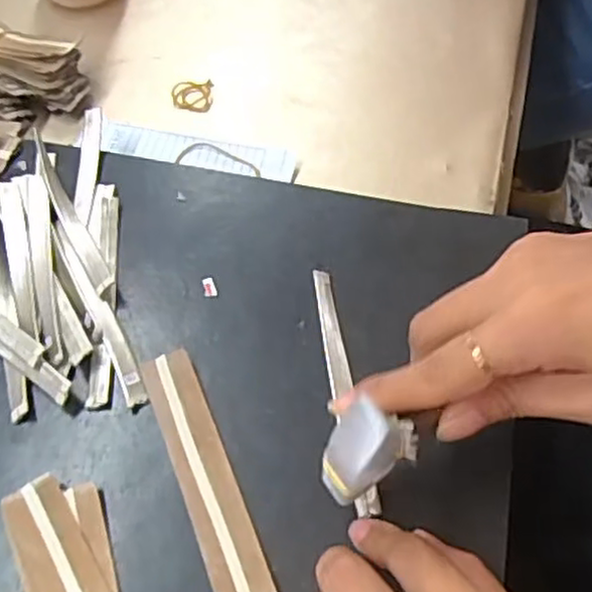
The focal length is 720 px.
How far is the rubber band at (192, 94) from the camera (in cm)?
48.5
